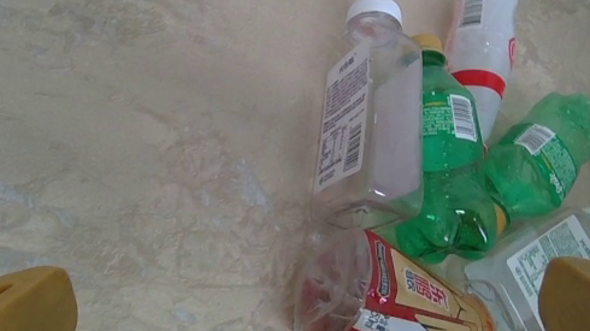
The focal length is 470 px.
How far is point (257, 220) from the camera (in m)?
0.270
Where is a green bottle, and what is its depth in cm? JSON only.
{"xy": [535, 163], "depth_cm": 33.5}
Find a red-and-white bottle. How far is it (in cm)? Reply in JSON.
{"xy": [481, 36], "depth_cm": 38.1}
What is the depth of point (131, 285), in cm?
22.5
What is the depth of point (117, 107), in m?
0.259
